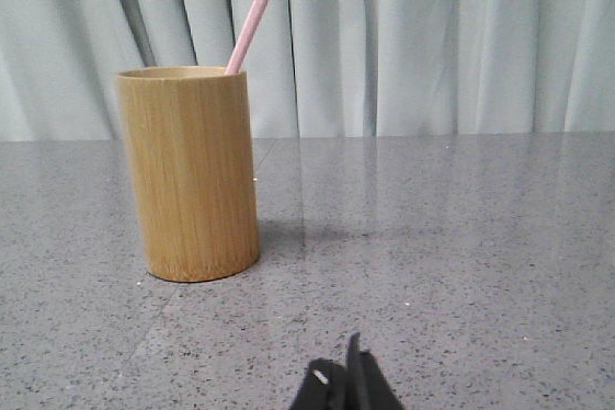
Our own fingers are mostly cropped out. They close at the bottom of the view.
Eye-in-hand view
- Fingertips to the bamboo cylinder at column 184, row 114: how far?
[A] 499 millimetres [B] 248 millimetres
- B
